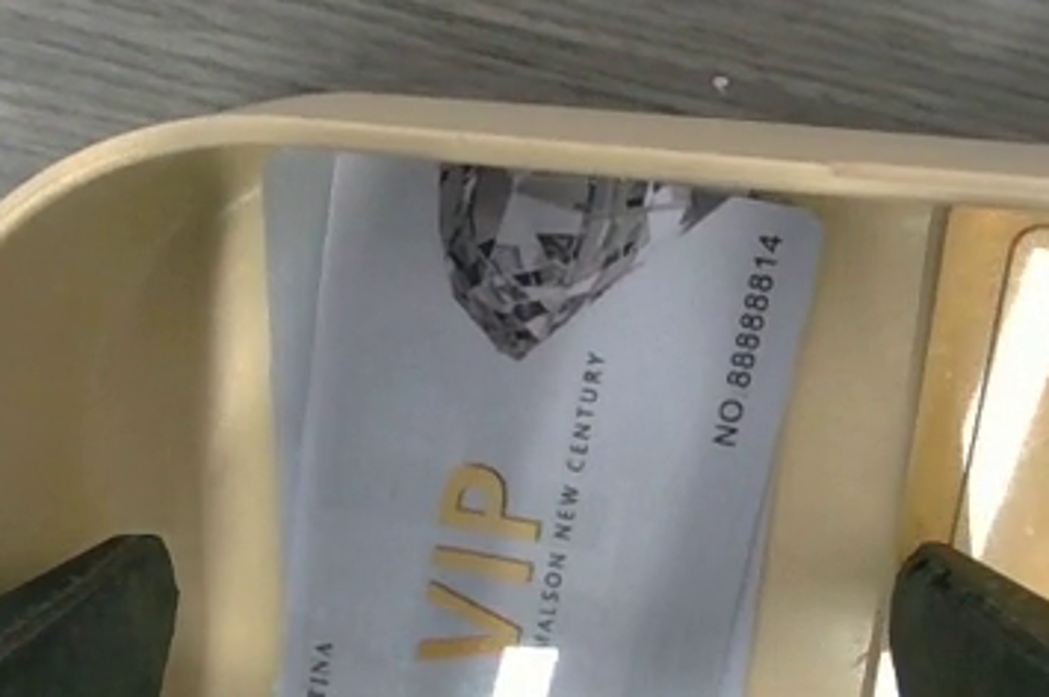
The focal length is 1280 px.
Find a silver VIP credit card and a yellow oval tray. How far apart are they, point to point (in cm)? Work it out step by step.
Silver VIP credit card: pixel (551, 432), depth: about 14.8 cm
Yellow oval tray: pixel (19, 285), depth: about 12.3 cm
Offset across the image: about 5.3 cm
Depth offset = 14.8 - 12.3 = 2.5 cm
Straight-line distance = sqrt(offset across the image^2 + depth offset^2) = sqrt(5.3^2 + 2.5^2) = 5.9 cm
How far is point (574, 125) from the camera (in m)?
0.12
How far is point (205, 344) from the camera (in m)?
0.15
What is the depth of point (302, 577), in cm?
15.5
